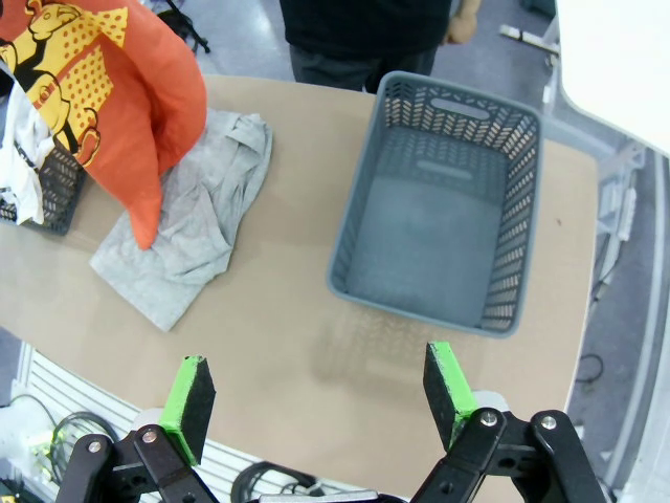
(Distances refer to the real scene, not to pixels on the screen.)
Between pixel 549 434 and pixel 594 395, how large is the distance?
170.5 cm

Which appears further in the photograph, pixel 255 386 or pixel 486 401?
pixel 255 386

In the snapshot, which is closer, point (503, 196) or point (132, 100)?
point (132, 100)

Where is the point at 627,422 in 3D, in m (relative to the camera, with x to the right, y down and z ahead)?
(1.345, 0.747, 1.254)

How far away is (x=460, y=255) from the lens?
1.718ft

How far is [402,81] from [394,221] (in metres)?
0.198

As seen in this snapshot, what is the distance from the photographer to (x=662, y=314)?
1311 mm

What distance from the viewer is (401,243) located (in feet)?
1.751

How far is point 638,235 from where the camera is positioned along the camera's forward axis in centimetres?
138.5

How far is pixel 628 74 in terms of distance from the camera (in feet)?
1.869

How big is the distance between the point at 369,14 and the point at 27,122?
64.7cm

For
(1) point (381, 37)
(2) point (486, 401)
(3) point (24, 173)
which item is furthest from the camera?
(1) point (381, 37)

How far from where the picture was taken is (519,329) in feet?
1.629

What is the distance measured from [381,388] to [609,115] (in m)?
0.650

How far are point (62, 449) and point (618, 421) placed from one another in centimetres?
203.5

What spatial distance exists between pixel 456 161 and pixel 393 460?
1.479ft

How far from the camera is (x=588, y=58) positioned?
58.2 cm

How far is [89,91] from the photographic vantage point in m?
0.340

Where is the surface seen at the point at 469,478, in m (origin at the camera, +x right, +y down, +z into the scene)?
(0.030, 0.049, 0.072)

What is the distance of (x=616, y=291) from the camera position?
1356mm

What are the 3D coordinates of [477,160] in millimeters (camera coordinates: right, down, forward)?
(220, -153, 547)

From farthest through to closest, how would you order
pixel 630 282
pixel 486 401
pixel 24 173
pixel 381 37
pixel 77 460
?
pixel 630 282 → pixel 381 37 → pixel 24 173 → pixel 486 401 → pixel 77 460

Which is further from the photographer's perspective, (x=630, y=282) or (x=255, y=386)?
(x=630, y=282)
